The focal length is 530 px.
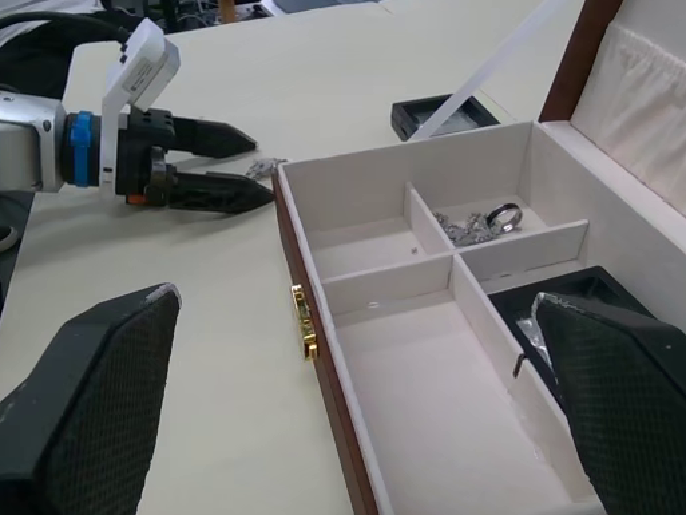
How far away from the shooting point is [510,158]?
336 millimetres

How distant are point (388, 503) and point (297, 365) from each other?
4.61 inches

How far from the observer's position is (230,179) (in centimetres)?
35.8

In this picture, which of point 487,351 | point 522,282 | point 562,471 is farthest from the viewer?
point 522,282

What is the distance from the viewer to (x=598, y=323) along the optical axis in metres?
0.084

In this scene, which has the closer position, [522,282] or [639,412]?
[639,412]

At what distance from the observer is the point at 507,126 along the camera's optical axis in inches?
12.76

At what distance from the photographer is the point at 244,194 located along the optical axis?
362mm

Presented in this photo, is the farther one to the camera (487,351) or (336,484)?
(487,351)

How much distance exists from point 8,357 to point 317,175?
0.204 m

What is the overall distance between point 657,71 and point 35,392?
0.311 meters

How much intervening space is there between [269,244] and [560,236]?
175 mm

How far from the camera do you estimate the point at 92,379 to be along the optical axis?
6.3cm

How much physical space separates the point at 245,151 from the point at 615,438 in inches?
15.26

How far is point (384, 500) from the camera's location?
0.159 m

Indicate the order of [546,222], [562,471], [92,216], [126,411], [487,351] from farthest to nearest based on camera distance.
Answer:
1. [92,216]
2. [546,222]
3. [487,351]
4. [562,471]
5. [126,411]

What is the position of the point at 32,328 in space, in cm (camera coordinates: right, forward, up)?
(-18.2, 29.6, -4.1)

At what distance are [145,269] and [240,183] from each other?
0.282 feet

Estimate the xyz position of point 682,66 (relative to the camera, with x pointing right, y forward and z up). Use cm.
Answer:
(16.5, 26.0, 9.3)

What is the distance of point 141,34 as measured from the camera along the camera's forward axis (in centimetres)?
32.3

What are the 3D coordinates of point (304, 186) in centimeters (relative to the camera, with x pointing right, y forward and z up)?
(-2.4, 31.5, 4.3)

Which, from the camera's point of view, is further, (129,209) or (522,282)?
(129,209)

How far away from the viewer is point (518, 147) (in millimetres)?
333
